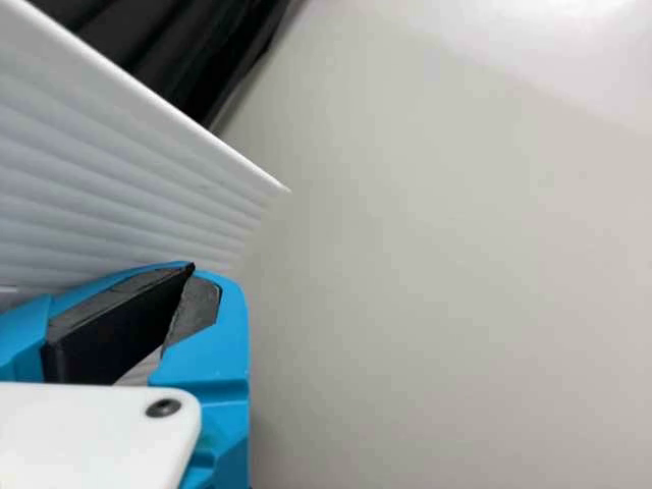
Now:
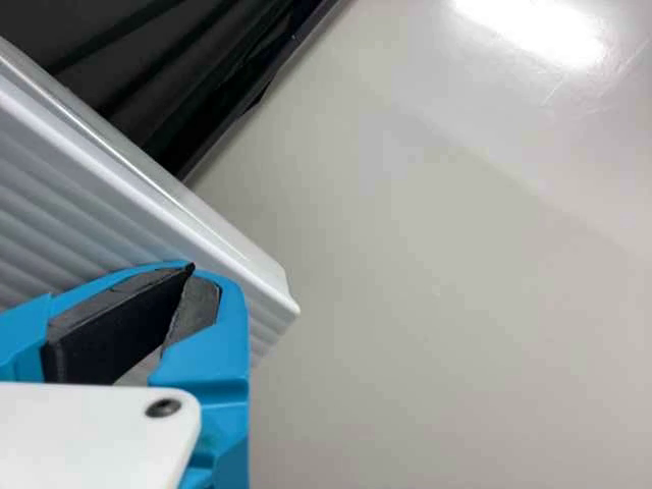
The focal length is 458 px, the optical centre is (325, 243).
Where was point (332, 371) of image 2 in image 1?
[363, 305]
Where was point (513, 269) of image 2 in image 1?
[542, 184]
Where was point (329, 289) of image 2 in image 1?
[353, 227]
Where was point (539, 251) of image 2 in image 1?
[568, 161]
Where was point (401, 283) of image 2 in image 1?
[425, 212]
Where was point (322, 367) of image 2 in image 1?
[353, 302]
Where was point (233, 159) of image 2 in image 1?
[248, 111]
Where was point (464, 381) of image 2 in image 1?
[496, 302]
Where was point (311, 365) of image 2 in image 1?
[342, 301]
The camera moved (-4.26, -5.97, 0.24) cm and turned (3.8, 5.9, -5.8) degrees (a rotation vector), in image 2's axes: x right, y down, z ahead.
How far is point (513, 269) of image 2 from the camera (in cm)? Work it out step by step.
In image 1: (542, 184)
Lens distortion: small
Corrected for the turn = (542, 184) rotated by (-3.8, -5.9, 5.8) degrees = (489, 235)
Disparity in y = 235 - 269 = -34 px
Pixels from centre = 235 - 243 = -8 px
Depth = (focal length * move down - pixels from centre * move ahead) / disparity = (458 * (-5.97) - (-8) * 0.24) / (-34) = (-2734.26 - (-1.92)) / (-34) = -2732.34 / (-34) = 80.4 cm
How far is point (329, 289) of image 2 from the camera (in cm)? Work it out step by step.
In image 1: (353, 227)
Lens distortion: small
Corrected for the turn = (353, 227) rotated by (-3.8, -5.9, 5.8) degrees = (306, 258)
Disparity in y = 258 - 289 = -31 px
Pixels from centre = 258 - 243 = 15 px
Depth = (focal length * move down - pixels from centre * move ahead) / disparity = (458 * (-5.97) - 15 * 0.24) / (-31) = (-2734.26 - 3.6) / (-31) = -2737.86 / (-31) = 88.3 cm
